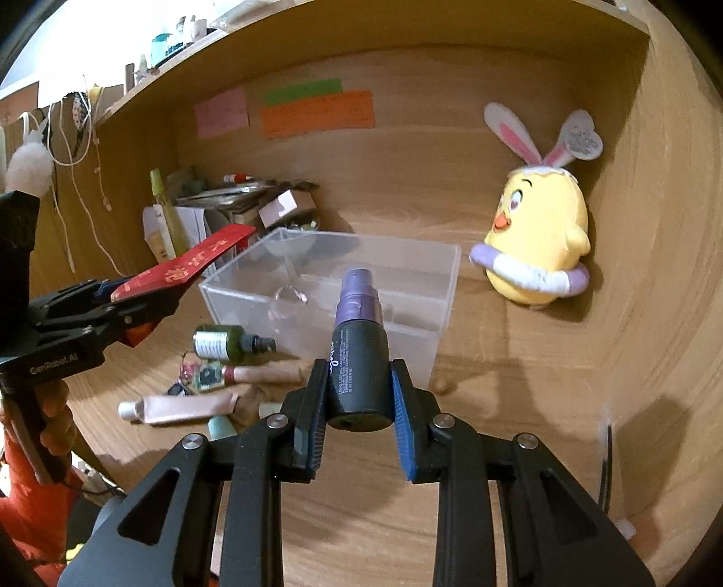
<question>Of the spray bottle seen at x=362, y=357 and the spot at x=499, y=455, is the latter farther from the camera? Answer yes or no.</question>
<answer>No.</answer>
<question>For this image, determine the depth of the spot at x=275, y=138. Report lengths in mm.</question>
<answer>427 millimeters.</answer>
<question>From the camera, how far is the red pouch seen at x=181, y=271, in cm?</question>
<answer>17.0 centimeters.</answer>
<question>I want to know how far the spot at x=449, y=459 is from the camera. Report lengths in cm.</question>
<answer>6.1 centimeters.</answer>
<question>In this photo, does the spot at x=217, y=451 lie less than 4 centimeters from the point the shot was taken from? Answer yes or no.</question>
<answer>No.</answer>
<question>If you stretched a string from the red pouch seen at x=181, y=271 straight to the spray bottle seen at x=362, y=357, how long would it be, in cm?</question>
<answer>14.7 centimeters.</answer>
